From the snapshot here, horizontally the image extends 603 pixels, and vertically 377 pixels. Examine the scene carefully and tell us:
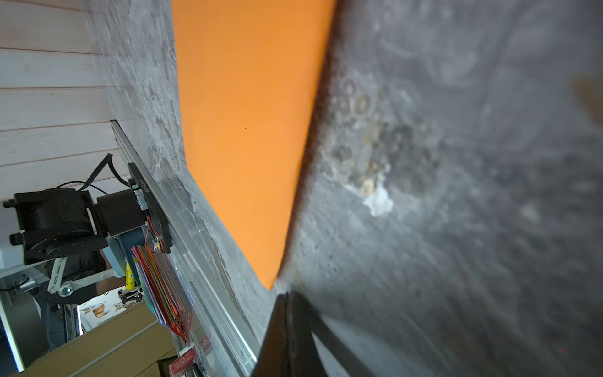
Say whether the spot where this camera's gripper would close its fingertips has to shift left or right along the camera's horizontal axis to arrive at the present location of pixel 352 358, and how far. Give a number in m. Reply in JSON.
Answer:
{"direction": "right", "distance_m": 0.023}

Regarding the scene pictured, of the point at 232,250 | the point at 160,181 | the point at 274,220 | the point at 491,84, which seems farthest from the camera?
the point at 160,181

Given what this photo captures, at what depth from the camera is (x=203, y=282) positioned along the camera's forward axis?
0.208 metres

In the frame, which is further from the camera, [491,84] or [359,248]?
[359,248]

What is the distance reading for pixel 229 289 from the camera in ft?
0.551

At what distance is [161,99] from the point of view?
6.37 inches

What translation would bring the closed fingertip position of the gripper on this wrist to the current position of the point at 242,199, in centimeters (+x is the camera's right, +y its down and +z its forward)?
(-2.3, -4.5, 0.5)

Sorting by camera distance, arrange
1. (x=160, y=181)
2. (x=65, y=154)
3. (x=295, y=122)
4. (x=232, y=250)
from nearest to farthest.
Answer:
(x=295, y=122) → (x=232, y=250) → (x=160, y=181) → (x=65, y=154)

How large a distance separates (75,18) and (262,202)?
619mm

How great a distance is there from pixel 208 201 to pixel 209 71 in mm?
75

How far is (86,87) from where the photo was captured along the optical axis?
1.544 feet

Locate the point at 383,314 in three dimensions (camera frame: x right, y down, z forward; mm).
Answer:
(28, 36, 62)

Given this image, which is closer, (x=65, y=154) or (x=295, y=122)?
(x=295, y=122)

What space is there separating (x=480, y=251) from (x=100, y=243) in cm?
39.8

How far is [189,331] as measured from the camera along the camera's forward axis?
438 mm

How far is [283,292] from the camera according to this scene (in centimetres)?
10.3

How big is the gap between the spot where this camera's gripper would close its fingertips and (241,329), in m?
0.098

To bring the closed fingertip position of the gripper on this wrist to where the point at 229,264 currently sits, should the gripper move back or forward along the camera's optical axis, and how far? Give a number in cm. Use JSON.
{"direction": "forward", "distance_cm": 5.4}

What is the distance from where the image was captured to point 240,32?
0.069 metres

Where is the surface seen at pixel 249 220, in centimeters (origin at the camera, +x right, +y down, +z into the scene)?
(-2.0, 1.5, 10.1)

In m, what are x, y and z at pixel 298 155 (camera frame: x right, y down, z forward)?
(0.002, -0.009, 0.064)

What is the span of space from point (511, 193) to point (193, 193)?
0.569 ft

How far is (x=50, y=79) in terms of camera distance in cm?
43.0

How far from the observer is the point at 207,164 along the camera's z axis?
0.121 m

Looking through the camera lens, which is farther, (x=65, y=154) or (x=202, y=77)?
(x=65, y=154)

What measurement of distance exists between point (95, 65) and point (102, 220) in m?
0.370

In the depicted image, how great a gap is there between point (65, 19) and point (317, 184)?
0.642 metres
